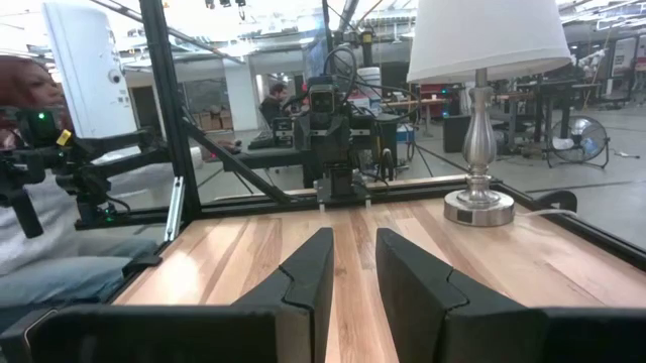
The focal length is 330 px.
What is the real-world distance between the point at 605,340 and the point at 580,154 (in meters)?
5.046

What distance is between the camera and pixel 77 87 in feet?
11.109

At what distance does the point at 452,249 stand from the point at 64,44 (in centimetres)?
421.9

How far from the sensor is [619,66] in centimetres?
442.6

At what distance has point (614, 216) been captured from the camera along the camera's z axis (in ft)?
8.283

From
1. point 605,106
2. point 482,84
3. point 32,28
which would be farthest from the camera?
point 605,106

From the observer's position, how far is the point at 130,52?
432.0 centimetres

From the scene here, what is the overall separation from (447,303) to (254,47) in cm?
499.4

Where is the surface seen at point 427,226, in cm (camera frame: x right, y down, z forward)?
(19.3, 8.0, 62.2)

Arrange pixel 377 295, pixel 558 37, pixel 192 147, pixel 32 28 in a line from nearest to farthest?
pixel 377 295, pixel 558 37, pixel 192 147, pixel 32 28

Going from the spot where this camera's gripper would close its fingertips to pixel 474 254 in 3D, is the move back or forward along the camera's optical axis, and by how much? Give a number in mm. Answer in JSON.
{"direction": "forward", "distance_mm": 397}

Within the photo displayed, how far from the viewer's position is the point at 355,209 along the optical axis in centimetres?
75.0

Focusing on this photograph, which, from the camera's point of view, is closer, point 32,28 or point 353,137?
point 353,137

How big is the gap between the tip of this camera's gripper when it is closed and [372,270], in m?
0.400

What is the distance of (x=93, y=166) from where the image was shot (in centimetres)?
73.1

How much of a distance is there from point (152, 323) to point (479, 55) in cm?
57.0

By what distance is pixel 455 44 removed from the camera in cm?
51.7

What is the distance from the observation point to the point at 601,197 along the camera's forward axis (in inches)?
113.61

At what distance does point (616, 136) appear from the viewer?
4204 millimetres

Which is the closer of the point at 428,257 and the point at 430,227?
the point at 428,257

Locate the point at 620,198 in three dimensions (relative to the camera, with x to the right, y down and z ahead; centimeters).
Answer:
(255.5, 12.2, 282.1)

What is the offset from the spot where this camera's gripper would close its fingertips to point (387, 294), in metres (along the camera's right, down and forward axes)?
(0.007, 0.013, -0.016)

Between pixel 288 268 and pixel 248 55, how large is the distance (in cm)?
497.7

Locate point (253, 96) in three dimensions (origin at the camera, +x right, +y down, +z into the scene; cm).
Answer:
(-102.7, -125.8, 470.2)

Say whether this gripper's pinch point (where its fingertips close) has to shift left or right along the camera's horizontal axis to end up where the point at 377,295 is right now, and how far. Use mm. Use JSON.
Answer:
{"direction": "right", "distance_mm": 57}

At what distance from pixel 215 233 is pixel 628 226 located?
9.640ft
